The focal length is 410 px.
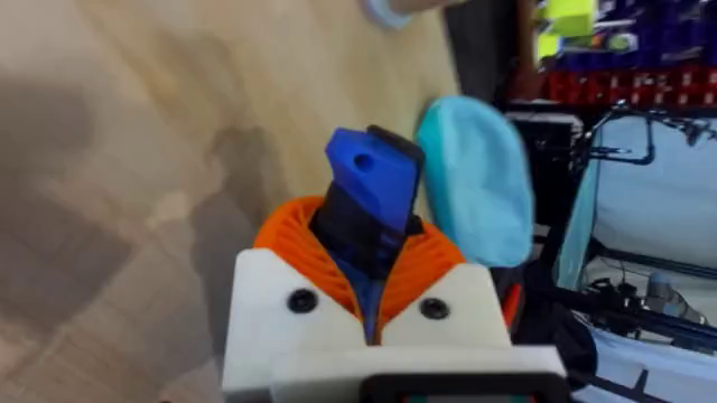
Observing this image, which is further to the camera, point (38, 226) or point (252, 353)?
point (38, 226)

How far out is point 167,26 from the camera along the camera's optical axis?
7.35 inches

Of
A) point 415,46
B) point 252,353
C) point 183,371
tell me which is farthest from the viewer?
point 415,46

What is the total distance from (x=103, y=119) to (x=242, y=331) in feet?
0.379

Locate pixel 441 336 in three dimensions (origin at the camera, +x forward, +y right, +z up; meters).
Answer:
(0.108, 0.021, -0.037)

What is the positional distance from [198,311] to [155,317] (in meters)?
0.025

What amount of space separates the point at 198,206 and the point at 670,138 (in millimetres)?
2368

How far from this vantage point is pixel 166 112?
18.9 cm

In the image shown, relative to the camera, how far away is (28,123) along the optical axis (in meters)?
0.147

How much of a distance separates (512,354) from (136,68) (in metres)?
0.181

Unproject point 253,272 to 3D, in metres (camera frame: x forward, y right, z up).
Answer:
(0.129, -0.035, -0.024)

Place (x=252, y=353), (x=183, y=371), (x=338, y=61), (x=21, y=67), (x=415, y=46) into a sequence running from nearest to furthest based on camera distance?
(x=252, y=353) < (x=21, y=67) < (x=183, y=371) < (x=338, y=61) < (x=415, y=46)

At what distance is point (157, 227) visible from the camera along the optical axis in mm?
192

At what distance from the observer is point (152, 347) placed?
197 millimetres

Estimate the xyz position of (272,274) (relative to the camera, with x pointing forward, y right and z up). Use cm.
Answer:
(12.8, -2.8, -2.5)

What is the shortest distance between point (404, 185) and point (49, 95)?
0.444 feet

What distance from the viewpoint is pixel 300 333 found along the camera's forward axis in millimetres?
110

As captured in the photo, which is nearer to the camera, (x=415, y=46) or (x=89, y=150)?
(x=89, y=150)

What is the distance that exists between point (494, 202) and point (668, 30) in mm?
2047

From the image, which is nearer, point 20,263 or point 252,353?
point 252,353

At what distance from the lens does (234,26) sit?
0.217 m

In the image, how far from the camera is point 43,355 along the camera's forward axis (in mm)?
158

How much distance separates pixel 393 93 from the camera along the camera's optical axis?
14.22 inches
